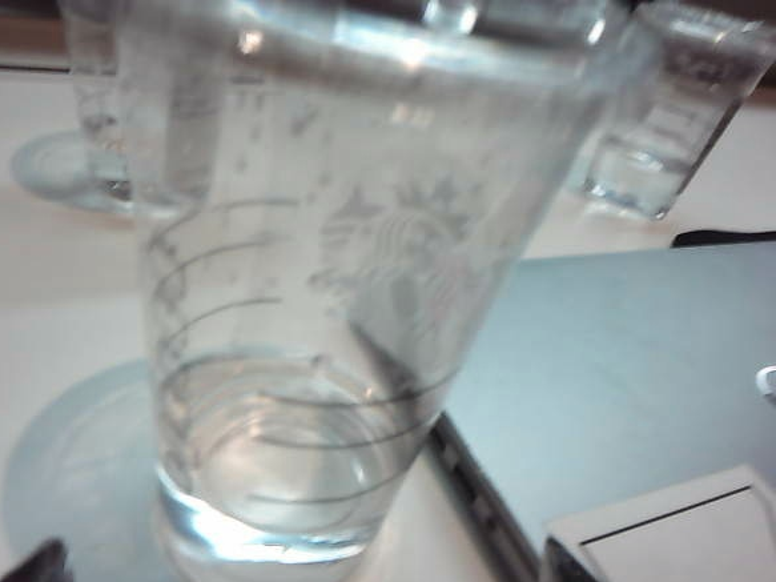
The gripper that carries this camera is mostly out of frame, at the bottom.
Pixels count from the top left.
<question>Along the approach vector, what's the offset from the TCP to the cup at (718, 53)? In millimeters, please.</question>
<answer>334 mm.</answer>
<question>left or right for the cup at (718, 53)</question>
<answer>Right.</answer>
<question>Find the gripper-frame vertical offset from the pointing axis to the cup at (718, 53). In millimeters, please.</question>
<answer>Up: 43 mm.</answer>
